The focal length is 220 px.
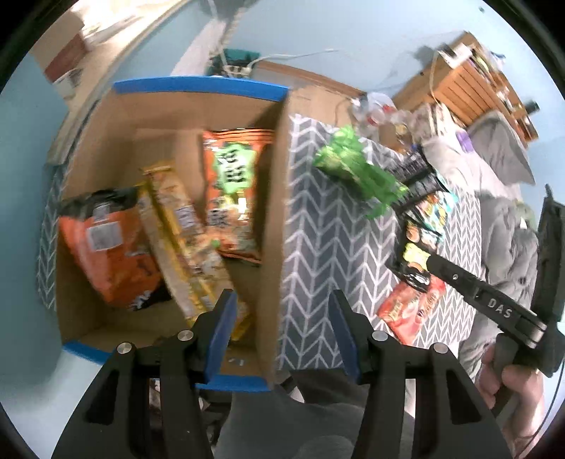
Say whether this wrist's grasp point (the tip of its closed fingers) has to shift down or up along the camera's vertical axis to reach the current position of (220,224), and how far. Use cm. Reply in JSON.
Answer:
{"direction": "up", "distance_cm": 4.9}

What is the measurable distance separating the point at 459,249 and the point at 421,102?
106.0 centimetres

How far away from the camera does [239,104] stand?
218 millimetres

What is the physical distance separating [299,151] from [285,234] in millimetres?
186

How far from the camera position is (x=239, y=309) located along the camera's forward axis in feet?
0.768

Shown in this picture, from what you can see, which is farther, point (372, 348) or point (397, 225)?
point (397, 225)

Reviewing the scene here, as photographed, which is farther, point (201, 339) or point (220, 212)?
point (220, 212)

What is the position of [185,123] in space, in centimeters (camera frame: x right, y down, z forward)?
(-13.3, -16.0, 25.1)

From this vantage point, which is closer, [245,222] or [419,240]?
[245,222]

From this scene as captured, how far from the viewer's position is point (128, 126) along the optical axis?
0.221 metres

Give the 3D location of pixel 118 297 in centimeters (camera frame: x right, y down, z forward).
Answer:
(-16.2, 6.0, 16.6)

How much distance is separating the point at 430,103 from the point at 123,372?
4.826 ft

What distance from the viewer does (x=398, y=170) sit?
0.960ft

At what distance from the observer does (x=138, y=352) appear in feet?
0.210

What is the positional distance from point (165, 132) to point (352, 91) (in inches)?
54.81

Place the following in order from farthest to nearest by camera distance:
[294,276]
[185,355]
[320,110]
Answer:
[320,110], [294,276], [185,355]

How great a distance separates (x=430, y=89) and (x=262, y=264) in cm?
131.5

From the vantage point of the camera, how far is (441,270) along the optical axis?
0.144 metres

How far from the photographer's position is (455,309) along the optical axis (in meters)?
0.356

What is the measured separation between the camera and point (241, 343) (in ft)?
0.794

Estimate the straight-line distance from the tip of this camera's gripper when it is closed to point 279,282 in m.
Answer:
0.037

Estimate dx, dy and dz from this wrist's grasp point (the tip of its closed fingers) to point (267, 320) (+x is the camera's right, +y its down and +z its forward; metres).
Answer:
(-0.012, 0.043, 0.064)

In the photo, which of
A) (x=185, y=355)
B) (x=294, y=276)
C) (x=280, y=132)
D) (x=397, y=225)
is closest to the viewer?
(x=185, y=355)

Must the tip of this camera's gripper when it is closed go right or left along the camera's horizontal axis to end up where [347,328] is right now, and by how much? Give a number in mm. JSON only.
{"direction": "right", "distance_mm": 28}

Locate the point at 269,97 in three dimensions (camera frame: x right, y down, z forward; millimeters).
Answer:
(-13, -156, 205)

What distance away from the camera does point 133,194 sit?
0.145m

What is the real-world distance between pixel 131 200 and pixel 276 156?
15.1 cm
